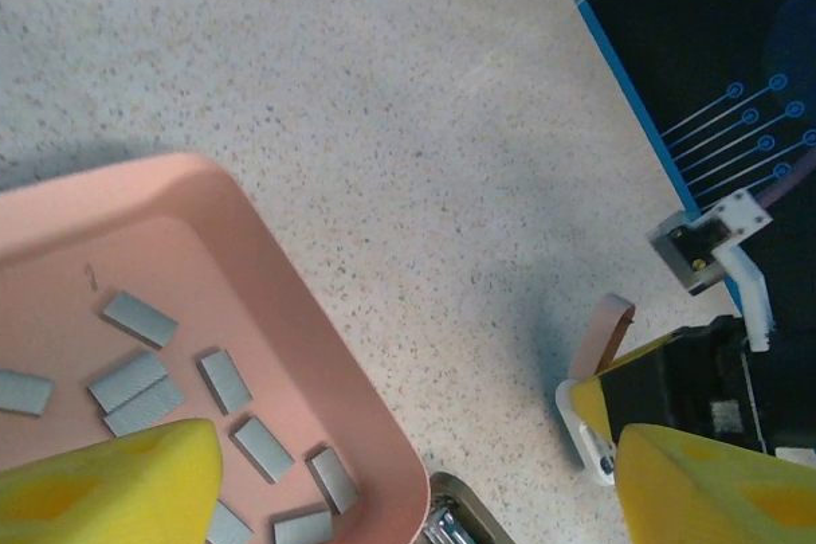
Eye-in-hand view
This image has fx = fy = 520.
To be in line with the pink tray at (316, 341), the fingertips should slide 0.044 m to the left.
To be in line with the small olive stapler at (470, 543), the fingertips should slide 0.025 m to the right.
In the gripper's frame, the small olive stapler at (470, 543) sits relative to its pointing line, up or down, at 0.152 m down.
Along the gripper's pointing direction, the pink tray at (316, 341) lies ahead of the fingertips by 0.117 m.
